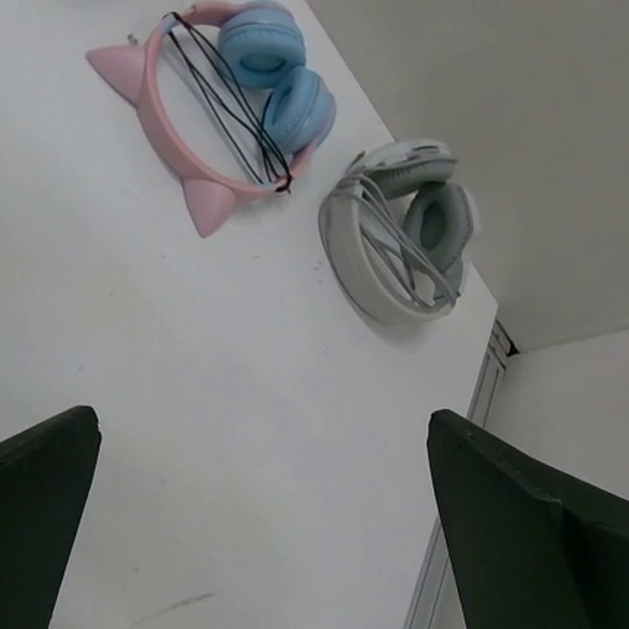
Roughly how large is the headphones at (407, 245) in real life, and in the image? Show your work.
Actual size ≈ 19.0 cm
Opposite edges: (370, 154), (437, 317)
Apparent size = √((437 − 370)² + (317 − 154)²) = 176 px
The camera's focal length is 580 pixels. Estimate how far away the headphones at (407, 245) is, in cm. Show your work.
Depth = focal length × actual size ÷ apparent size = 580 × 19.0 ÷ 176 = 62.6 cm
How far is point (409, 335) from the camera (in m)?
0.687
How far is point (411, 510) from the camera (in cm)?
61.3
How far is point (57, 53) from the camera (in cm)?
43.9
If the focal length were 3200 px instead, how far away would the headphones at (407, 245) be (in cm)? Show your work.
Depth = focal length × actual size ÷ apparent size = 3200 × 19.0 ÷ 176 = 345.5 cm
